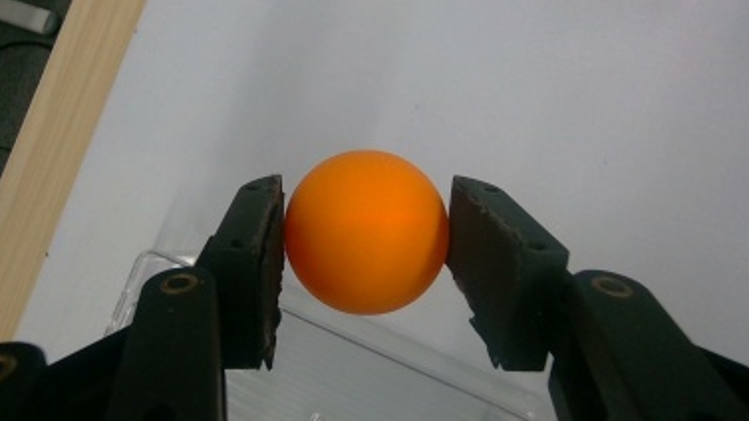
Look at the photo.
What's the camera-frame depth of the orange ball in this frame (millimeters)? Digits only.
80
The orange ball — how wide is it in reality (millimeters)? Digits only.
33
